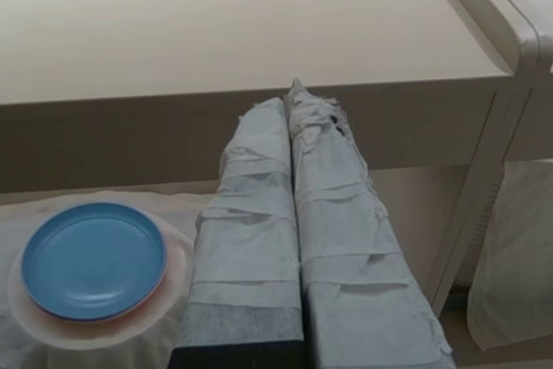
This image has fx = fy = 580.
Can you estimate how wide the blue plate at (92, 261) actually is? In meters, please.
0.193 m.
